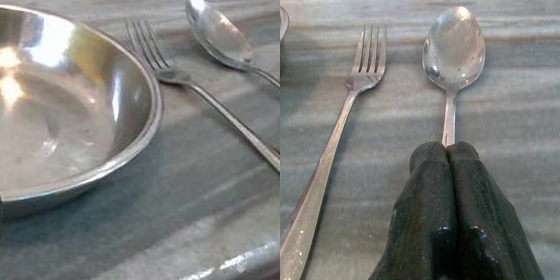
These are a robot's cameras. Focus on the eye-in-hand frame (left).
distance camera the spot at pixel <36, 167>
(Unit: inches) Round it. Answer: 9 inches
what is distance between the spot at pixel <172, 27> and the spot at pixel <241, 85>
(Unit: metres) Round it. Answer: 0.09 metres
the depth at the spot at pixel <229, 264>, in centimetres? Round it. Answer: 20 centimetres
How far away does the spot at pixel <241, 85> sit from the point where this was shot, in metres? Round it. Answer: 0.33 metres
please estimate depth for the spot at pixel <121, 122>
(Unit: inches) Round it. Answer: 9 inches
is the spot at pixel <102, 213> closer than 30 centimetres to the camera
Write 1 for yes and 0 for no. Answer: 1
